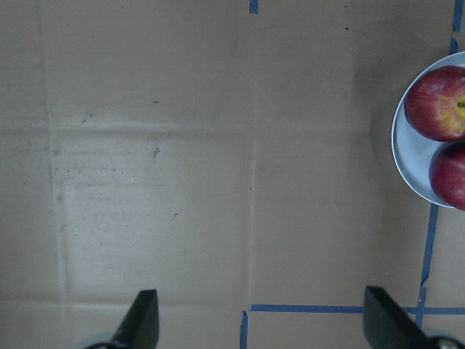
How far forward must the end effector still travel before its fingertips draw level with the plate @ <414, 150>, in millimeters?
254 mm
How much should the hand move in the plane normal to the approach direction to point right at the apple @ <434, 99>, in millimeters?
Right 190 mm, then up 117 mm
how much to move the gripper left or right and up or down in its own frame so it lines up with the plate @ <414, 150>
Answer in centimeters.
Right 20.6 cm, then up 6.4 cm
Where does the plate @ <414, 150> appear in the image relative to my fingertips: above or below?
Above
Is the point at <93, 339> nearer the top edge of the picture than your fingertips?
No
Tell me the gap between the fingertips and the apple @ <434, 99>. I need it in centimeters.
29.1 cm
